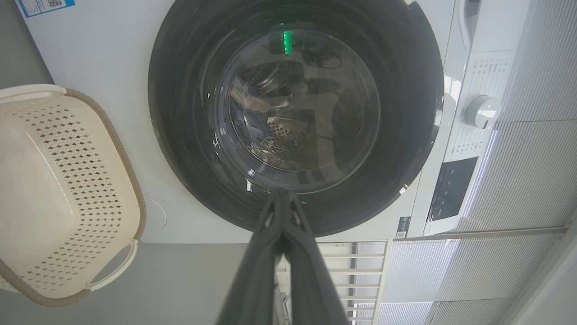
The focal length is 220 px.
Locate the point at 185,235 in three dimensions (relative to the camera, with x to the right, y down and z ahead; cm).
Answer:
(-24.3, 18.7, 51.9)

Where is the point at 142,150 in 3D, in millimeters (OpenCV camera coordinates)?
(-279, -13, 416)

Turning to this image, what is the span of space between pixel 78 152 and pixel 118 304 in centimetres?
35.6

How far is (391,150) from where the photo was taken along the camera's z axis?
36.3 centimetres

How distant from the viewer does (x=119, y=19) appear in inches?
12.36

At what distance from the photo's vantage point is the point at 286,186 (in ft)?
1.462

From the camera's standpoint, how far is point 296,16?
301 millimetres

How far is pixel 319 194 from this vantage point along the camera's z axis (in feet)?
1.400

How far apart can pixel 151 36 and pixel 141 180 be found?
282 mm

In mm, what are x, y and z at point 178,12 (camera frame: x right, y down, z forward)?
(-144, -190, 281)

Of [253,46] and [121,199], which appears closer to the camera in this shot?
[253,46]

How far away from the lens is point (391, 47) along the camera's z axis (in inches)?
11.28

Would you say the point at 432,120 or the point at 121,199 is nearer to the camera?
the point at 432,120

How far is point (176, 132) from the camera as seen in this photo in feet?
1.164

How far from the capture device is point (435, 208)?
44.5 centimetres

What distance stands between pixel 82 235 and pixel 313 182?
1.480 feet

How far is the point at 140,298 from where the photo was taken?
544mm

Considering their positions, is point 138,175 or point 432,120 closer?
point 432,120

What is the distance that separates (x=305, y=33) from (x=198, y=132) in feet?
0.757

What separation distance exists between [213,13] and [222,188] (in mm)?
277

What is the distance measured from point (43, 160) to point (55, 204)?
83 millimetres
